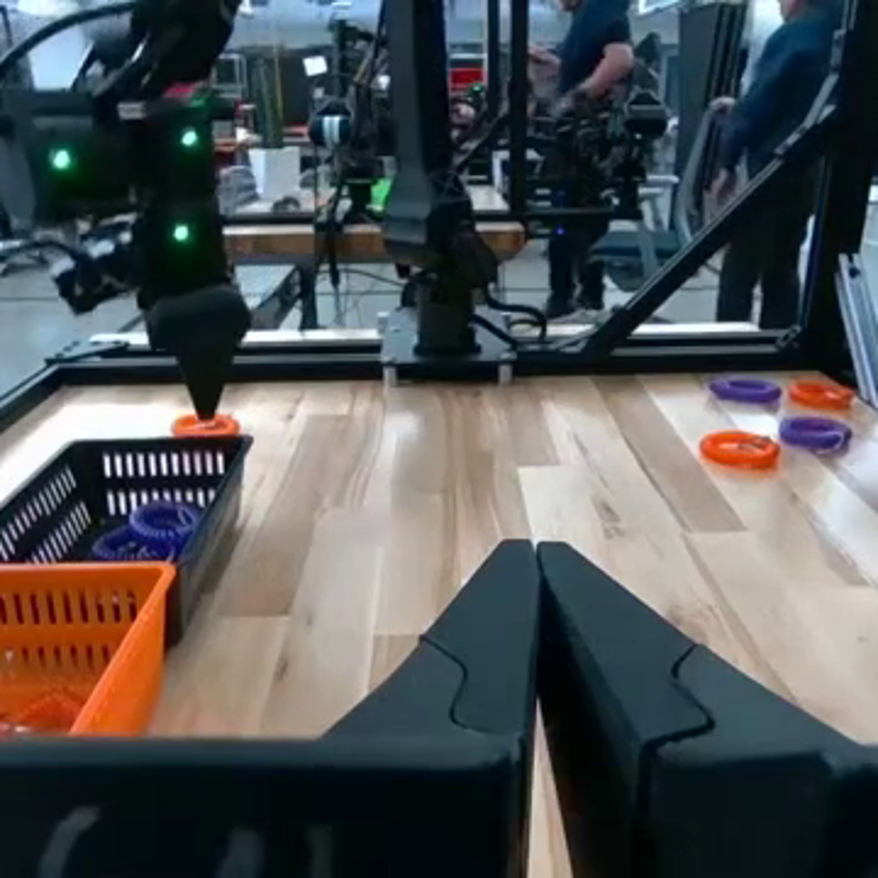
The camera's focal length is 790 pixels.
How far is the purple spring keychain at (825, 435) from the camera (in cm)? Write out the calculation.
Actual span ≈ 5.0 cm
Edges: (781, 435), (849, 435)
Span in pixels = 849 - 781 = 68 px
Depth = focal length × actual span / span in pixels = 790 × 5.0 / 68 = 58.1 cm
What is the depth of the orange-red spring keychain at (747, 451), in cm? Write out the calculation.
Actual span ≈ 5.5 cm
Edges: (701, 451), (779, 451)
Span in pixels = 779 - 701 = 78 px
Depth = focal length × actual span / span in pixels = 790 × 5.5 / 78 = 55.7 cm
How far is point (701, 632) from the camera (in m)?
0.389
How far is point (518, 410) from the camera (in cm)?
67.4
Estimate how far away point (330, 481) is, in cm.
55.1
